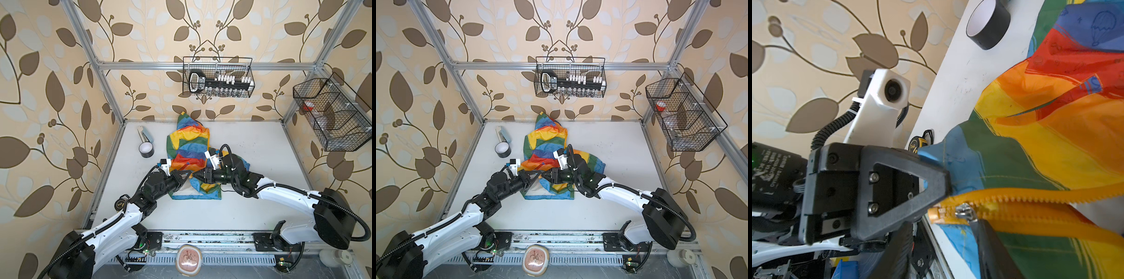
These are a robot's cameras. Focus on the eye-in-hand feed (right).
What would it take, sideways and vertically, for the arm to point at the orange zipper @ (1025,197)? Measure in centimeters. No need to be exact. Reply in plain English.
Jog 5 cm to the right and 1 cm up.

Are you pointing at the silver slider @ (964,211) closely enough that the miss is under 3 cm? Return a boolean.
True

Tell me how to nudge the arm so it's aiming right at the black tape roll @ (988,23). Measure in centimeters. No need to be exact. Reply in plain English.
Move 9 cm to the right and 11 cm up.

